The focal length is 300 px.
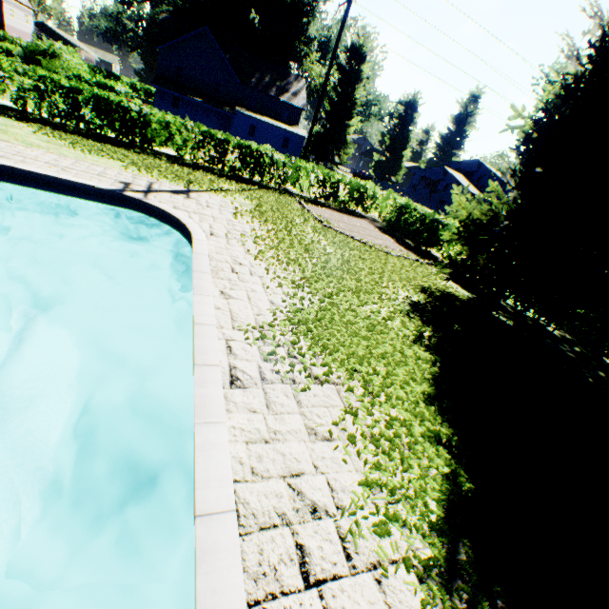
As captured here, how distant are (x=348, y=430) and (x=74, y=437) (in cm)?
474

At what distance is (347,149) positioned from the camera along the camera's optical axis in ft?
134

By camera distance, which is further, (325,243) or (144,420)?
(325,243)

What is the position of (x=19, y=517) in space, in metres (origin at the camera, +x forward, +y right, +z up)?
(4.02, -3.76, -2.80)

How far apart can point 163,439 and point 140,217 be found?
5891 millimetres

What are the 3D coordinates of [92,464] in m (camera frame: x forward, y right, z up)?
(4.85, -3.37, -2.55)

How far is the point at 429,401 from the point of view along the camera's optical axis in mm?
4488

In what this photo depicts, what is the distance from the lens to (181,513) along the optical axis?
3.47 metres

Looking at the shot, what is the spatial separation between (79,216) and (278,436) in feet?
27.6

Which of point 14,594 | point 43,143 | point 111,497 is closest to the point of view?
point 14,594

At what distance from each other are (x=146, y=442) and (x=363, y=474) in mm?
4203

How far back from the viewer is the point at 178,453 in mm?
4594

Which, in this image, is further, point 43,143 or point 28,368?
point 43,143

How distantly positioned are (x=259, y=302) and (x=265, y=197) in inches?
375

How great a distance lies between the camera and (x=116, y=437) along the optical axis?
536 cm

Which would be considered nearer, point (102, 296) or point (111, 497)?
point (111, 497)

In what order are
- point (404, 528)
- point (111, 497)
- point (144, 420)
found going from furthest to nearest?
point (144, 420) → point (111, 497) → point (404, 528)

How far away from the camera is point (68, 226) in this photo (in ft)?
26.8

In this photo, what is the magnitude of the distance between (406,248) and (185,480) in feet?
43.7

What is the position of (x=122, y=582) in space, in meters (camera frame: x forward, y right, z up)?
(3.76, -2.25, -3.44)

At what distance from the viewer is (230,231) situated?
829 cm

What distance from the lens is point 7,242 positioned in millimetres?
7953

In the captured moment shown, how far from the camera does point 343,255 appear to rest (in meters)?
9.64
